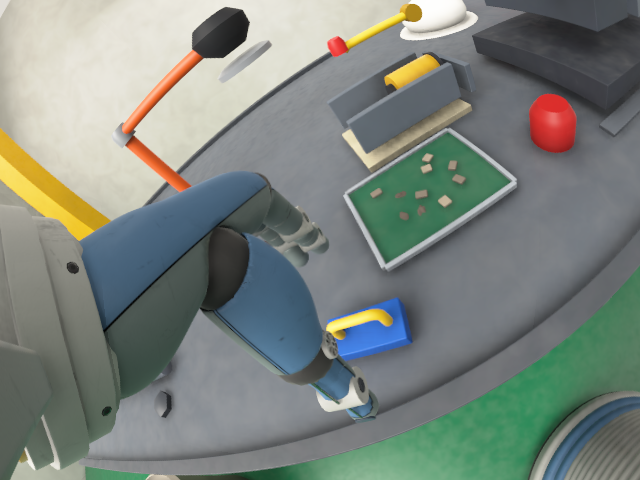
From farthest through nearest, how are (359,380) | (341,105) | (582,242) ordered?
(341,105), (582,242), (359,380)

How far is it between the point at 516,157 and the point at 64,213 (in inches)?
102.32

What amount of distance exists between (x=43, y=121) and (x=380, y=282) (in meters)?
4.79

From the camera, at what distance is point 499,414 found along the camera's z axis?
29.64 inches

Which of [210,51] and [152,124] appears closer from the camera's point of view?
[210,51]

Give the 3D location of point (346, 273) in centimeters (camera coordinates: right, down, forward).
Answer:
(3.9, 4.9, 40.4)

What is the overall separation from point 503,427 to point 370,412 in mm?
1006

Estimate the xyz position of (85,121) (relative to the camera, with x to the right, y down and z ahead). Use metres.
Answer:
(-3.213, -1.624, 2.628)

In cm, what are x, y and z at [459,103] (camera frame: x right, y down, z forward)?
(26.8, -26.3, 44.7)

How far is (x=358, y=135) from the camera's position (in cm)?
44.4

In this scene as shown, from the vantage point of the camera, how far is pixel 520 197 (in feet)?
1.01

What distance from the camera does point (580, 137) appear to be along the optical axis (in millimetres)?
283

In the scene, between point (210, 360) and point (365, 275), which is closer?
point (365, 275)

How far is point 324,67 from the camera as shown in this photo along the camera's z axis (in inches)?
38.77

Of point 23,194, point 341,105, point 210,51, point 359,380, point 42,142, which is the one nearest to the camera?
point 359,380

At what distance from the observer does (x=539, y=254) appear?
0.854 ft

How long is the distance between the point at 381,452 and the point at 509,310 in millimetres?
1030

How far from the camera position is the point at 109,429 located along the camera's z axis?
57 millimetres

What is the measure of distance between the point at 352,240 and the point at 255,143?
606 millimetres

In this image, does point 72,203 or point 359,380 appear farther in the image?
point 72,203

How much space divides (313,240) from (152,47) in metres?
3.71

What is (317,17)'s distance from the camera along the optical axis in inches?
105.20

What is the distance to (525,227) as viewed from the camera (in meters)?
0.29
